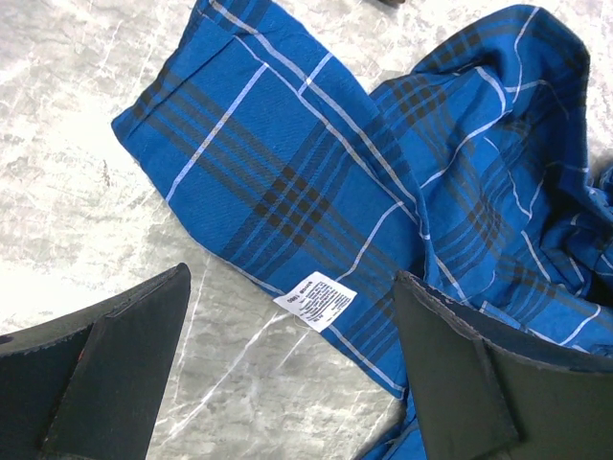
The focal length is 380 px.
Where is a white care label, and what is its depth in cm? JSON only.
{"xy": [318, 299], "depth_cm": 27.0}
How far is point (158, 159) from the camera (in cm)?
21.5
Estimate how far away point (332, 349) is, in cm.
30.0
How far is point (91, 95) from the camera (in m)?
0.238
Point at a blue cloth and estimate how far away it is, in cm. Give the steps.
Location: (447, 176)
Endpoints: (263, 287), (578, 39)
Span in pixels = √((578 - 263)² + (287 - 39)²) = 401 px
Physical span ≈ 27.6 cm
Distance = focal length · physical span / span in pixels = 380 · 27.6 / 401 = 26.2 cm
